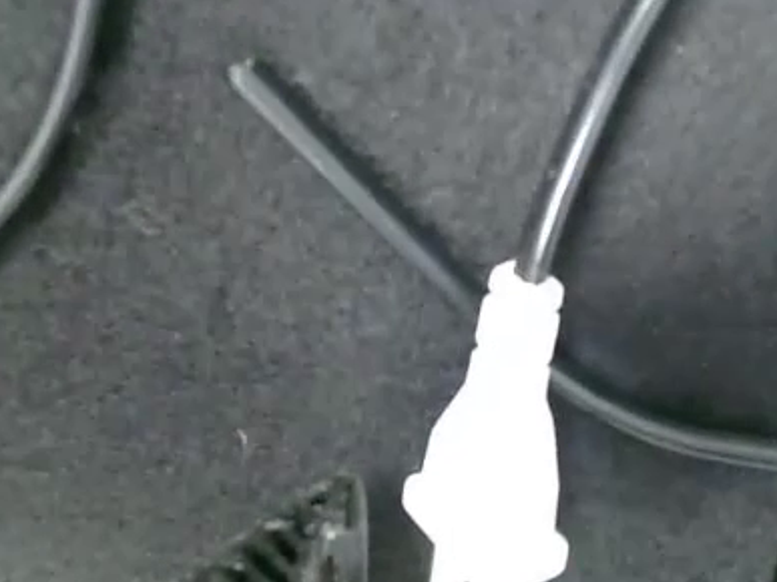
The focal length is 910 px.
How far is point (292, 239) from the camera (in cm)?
11.5
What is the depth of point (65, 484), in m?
0.136
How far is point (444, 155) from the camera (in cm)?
10.9
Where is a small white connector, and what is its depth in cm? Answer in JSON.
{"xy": [482, 496], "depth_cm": 12.7}
